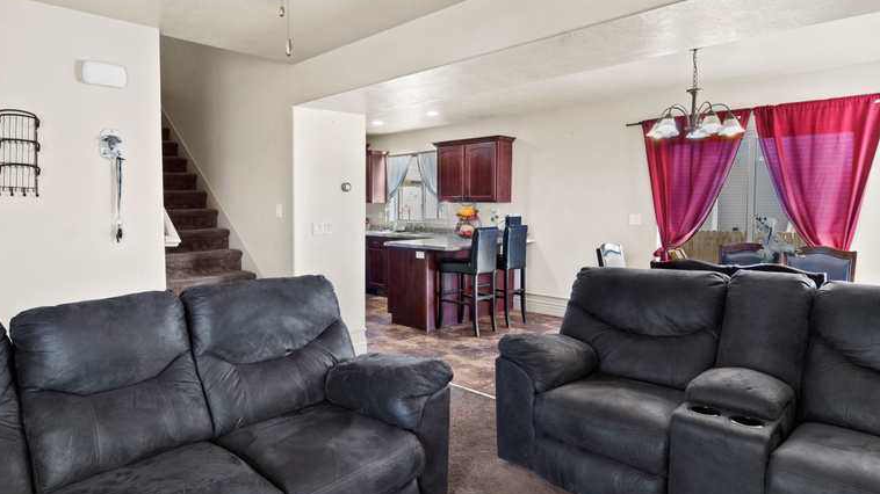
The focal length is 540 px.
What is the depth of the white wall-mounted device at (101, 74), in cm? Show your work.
Opposite edges: (80, 71), (127, 77)
Actual span ≈ 30.9 cm
Apparent span = sqrt((127 - 80)^2 + (77 - 71)^2) = 47 px
Depth = focal length * actual span / apparent span = 540 * 30.9 / 47 = 355.0 cm
